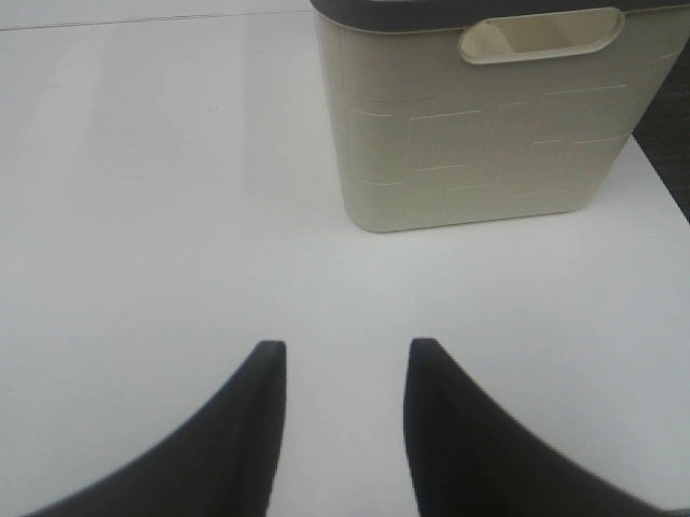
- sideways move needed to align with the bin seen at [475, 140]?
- right 3.6 in
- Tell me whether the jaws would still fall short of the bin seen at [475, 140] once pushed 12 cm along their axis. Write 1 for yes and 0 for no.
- 1
